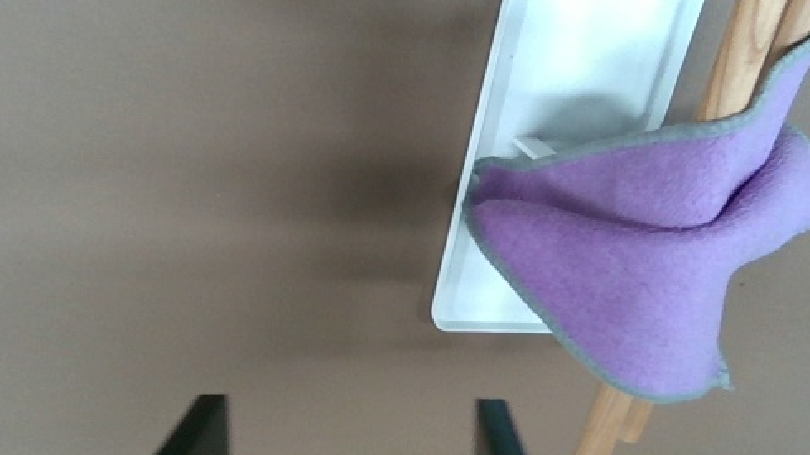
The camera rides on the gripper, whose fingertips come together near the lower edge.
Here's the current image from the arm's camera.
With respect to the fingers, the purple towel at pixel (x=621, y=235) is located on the right.
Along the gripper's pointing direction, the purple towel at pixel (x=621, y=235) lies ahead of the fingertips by 0.085 m.
